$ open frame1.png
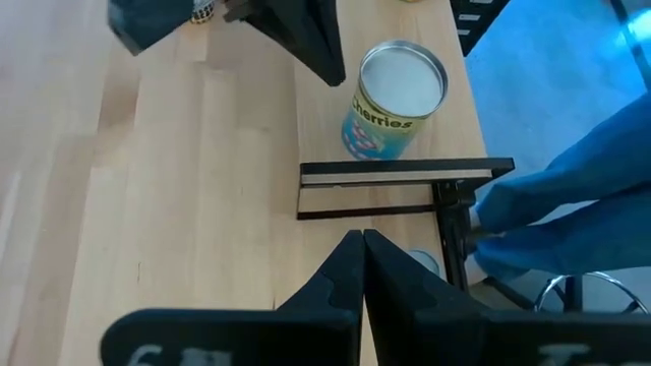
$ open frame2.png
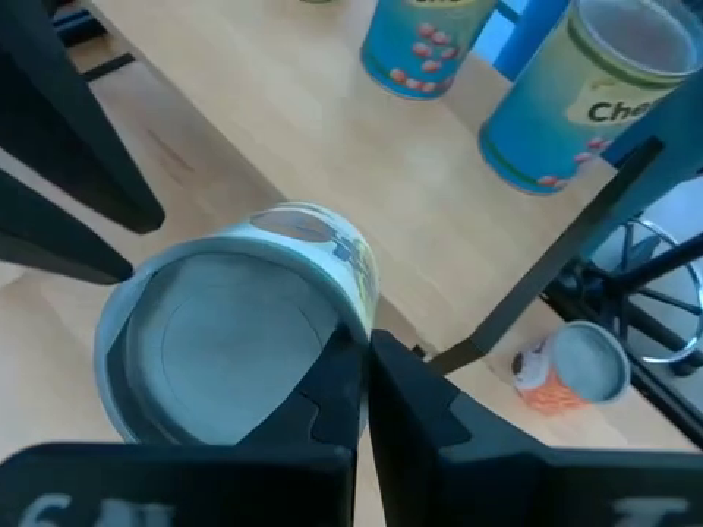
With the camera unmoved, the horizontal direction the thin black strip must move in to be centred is right.
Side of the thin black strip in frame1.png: right.
